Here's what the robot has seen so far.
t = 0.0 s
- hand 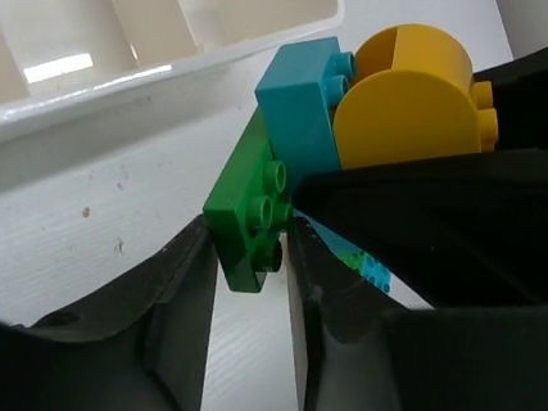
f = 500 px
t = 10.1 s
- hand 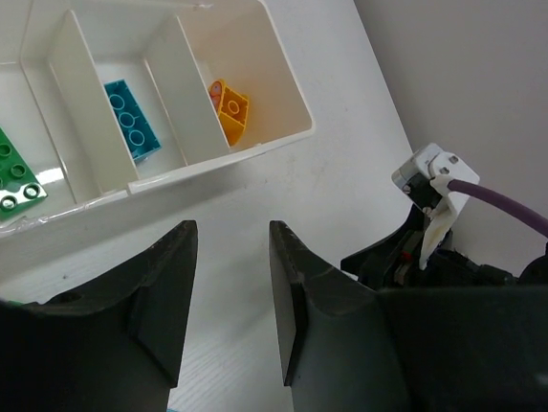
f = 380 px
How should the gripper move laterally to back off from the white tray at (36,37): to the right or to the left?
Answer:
right
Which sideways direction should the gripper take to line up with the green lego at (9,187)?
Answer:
left
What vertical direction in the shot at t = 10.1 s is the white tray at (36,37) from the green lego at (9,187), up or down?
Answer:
up
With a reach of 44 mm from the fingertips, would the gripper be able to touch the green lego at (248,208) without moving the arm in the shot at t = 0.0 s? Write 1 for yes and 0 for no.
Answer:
1
